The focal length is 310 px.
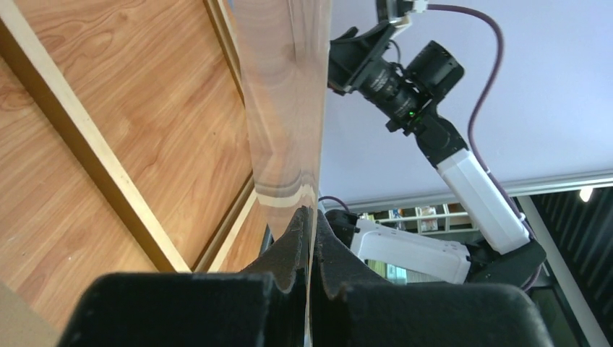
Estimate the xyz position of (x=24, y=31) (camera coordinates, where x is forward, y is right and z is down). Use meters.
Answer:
(0.208, -0.194, -0.097)

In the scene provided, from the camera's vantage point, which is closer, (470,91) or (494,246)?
(494,246)

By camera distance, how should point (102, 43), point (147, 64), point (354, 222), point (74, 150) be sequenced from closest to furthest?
point (74, 150) → point (102, 43) → point (147, 64) → point (354, 222)

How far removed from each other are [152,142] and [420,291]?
35.0 cm

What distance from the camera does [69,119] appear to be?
0.23 m

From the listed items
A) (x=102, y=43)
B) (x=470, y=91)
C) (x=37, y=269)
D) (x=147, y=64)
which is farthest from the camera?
(x=470, y=91)

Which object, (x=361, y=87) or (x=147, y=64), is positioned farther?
(x=361, y=87)

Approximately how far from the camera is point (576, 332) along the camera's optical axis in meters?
3.21

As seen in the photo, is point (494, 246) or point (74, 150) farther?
point (494, 246)

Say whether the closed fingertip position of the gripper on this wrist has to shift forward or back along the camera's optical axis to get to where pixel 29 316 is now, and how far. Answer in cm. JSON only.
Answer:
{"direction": "forward", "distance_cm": 3.5}

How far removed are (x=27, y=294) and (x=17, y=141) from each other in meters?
0.10

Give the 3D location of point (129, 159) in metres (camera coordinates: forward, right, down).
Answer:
(0.299, -0.176, -0.016)

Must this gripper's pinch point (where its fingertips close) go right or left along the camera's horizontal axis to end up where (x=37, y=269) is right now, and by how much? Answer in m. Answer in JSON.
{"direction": "left", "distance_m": 0.188}

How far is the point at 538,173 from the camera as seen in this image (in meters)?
0.80

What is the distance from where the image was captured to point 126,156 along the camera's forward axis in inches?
11.63

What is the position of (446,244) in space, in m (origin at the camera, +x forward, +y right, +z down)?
(0.531, 0.229, 0.116)

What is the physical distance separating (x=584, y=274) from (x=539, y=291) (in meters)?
0.51

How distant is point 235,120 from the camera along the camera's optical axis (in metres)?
0.51

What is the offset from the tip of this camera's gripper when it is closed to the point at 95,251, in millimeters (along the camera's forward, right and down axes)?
(104, -176, 44)

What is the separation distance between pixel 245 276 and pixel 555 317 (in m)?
4.60

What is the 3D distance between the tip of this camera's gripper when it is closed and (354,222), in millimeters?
429

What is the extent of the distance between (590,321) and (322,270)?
4452 millimetres

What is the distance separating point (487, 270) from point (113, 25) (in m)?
0.57

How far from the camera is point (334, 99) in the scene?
733 mm

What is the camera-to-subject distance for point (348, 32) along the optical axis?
478mm

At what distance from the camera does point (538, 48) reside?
59.8 centimetres

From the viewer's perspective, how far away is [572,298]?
331.1cm
